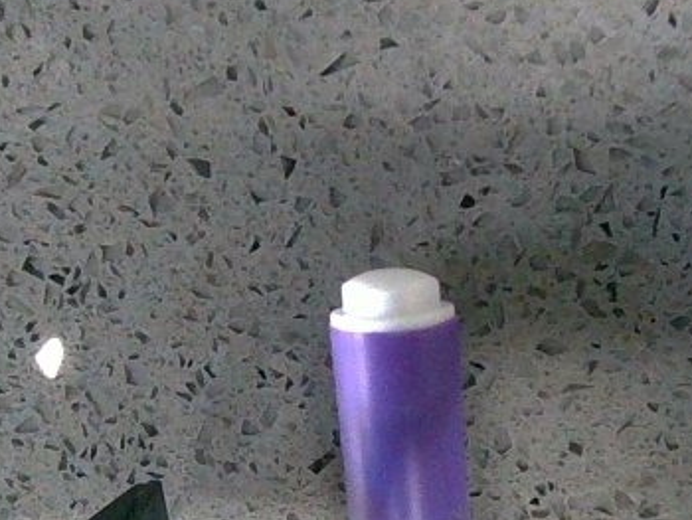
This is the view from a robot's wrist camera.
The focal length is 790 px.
I need to know: is the spot at pixel (84, 143) over 7cm from the camera? Yes or no?
Yes.
Depth estimate for the spot at pixel (226, 459), please.
10.7cm.
Quick one: depth of the spot at pixel (414, 382)?
9.2cm.
How far into the scene is the spot at pixel (613, 186), counting from the camera?
9.8cm.
Tell me the distance from the viewpoint to the spot at pixel (301, 477).
10.6cm.
Range to the spot at pixel (319, 311)?
10.4cm.
